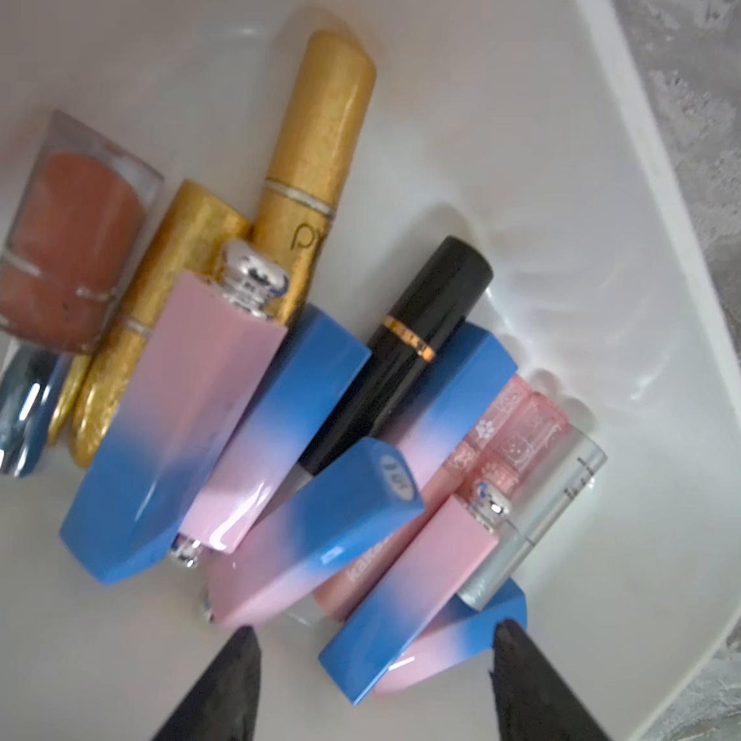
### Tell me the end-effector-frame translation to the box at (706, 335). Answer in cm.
Go 7.8 centimetres to the right, 5.4 centimetres up and 3.5 centimetres forward.

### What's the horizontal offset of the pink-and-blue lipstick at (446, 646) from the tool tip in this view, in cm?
Around 2.7 centimetres to the right.

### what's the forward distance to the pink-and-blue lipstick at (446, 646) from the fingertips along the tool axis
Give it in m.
0.049 metres more.

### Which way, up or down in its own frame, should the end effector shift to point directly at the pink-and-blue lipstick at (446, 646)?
Shift down.

